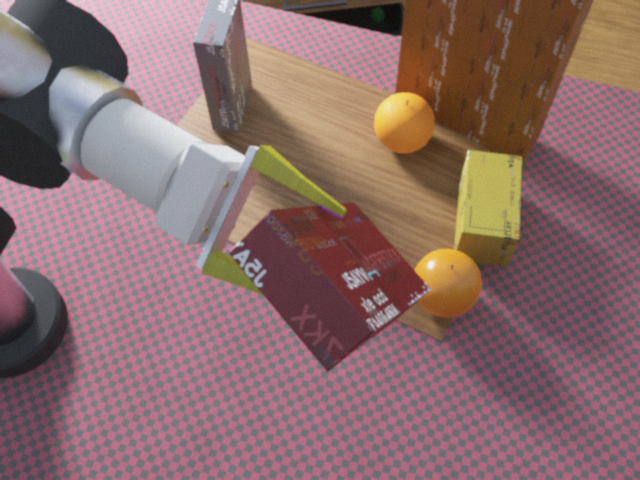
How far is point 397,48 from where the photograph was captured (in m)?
1.075

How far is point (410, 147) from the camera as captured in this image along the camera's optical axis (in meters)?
0.936

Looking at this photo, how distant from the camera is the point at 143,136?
1.597 feet

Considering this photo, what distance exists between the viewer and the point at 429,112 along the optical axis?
0.930 meters

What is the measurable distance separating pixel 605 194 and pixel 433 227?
0.768 feet

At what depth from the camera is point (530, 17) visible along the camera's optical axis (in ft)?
2.539

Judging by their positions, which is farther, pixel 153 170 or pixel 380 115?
pixel 380 115

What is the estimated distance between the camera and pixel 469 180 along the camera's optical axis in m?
0.868

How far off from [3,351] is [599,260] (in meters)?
0.714

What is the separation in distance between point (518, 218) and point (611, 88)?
32.8 centimetres

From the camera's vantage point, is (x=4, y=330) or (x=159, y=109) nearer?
(x=4, y=330)

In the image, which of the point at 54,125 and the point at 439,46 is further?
the point at 439,46

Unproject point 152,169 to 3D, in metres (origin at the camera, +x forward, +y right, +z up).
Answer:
(0.479, -0.112, 0.047)

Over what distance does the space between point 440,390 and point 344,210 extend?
41.0 cm

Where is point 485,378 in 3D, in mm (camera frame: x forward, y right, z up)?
(816, 188, -158)

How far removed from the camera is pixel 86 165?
0.508m

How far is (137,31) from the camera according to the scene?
1.101m
